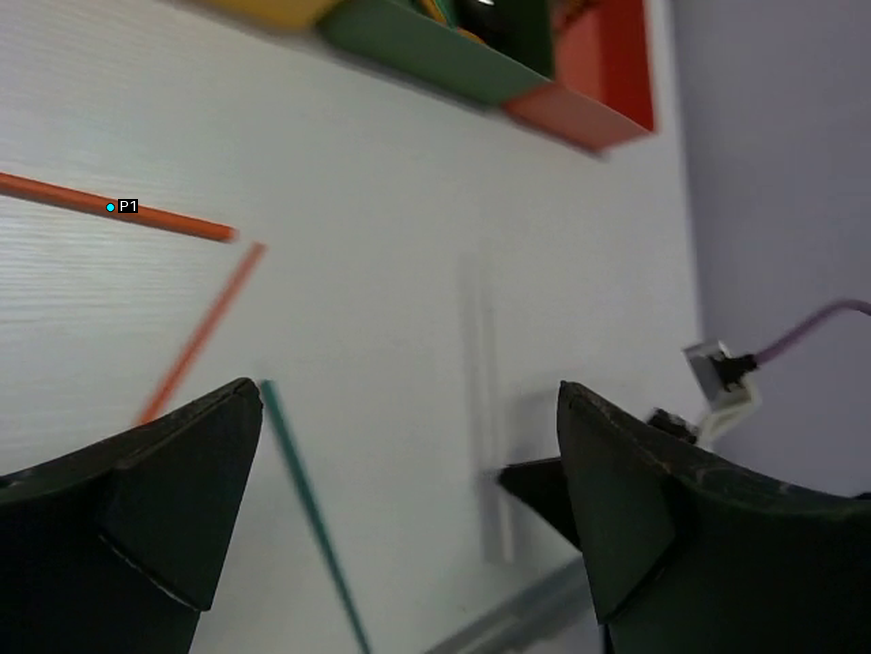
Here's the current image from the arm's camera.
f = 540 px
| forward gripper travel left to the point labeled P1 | 11.6 centimetres |
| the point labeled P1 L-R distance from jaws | left by 14.0 centimetres |
